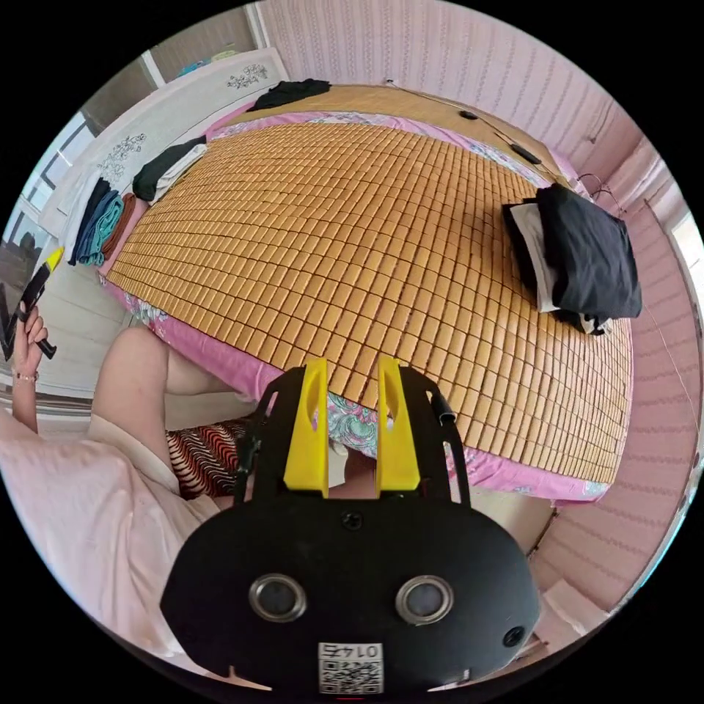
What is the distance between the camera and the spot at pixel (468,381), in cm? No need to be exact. About 27 centimetres.
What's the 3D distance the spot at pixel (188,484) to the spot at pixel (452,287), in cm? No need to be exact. About 54 centimetres.
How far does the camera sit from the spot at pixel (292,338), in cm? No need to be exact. About 28 centimetres.
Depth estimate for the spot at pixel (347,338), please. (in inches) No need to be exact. About 11 inches.
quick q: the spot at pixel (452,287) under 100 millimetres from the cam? No.
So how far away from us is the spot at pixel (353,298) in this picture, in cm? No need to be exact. About 29 centimetres.
